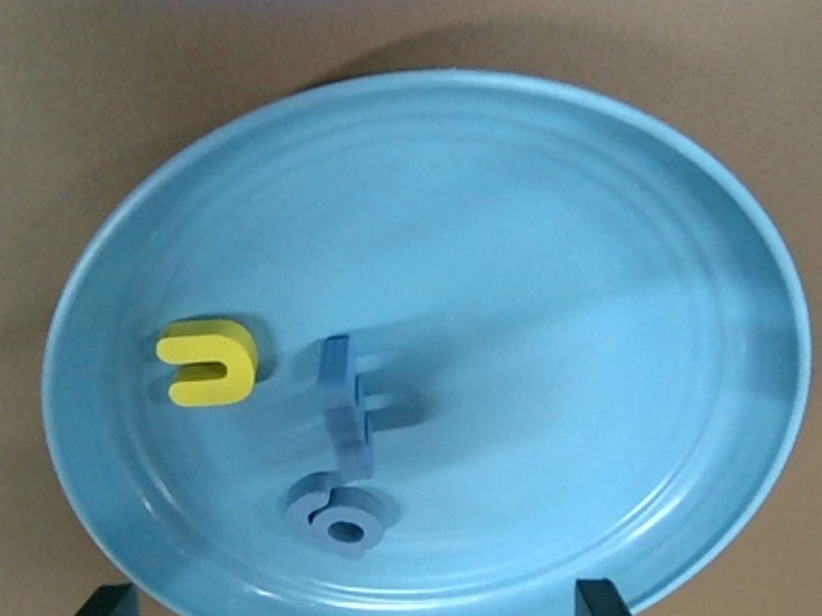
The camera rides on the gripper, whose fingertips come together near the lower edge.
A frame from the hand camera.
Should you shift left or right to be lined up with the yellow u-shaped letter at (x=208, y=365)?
Left.
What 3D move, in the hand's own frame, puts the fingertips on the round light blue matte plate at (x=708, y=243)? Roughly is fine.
9 cm right, 8 cm up and 3 cm forward.
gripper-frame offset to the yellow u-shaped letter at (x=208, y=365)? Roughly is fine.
4 cm left, 4 cm up and 4 cm forward.
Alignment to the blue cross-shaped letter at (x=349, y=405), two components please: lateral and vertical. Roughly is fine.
0 cm left and 3 cm up.
